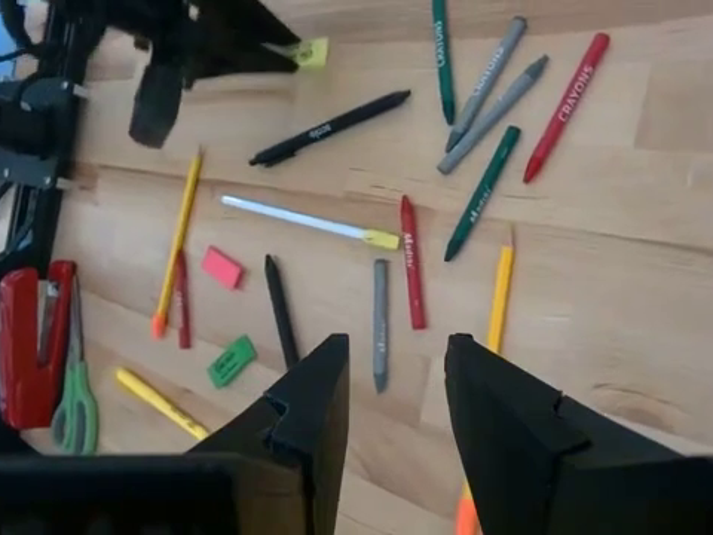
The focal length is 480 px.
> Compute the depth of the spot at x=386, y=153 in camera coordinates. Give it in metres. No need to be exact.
0.33 metres
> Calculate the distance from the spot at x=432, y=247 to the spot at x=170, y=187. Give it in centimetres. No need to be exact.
28 centimetres
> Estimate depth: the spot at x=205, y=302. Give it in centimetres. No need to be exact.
42 centimetres
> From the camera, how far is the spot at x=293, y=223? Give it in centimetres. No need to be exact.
37 centimetres
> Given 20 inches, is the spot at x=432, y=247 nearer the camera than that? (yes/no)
yes
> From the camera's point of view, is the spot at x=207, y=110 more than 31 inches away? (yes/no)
no
